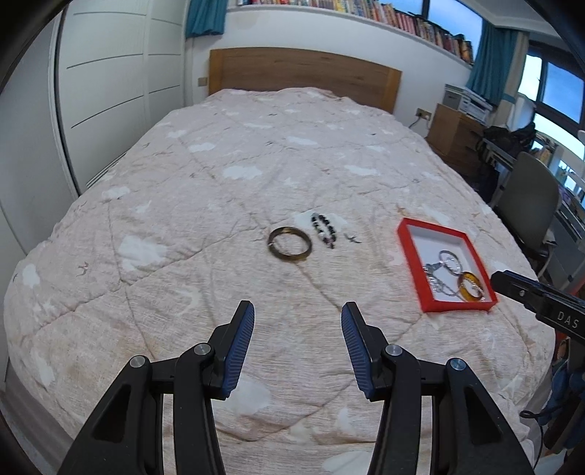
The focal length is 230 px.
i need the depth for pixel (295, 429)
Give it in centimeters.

The camera is 20.3 cm from pixel (295, 429).

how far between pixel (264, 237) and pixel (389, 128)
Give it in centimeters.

The distance is about 116.8 cm.

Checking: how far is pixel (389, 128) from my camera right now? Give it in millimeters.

Estimated at 1117 mm.

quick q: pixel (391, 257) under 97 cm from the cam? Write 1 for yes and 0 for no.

1

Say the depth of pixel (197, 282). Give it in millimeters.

318 mm, roughly.

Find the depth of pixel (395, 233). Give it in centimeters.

45.2 cm from the camera.

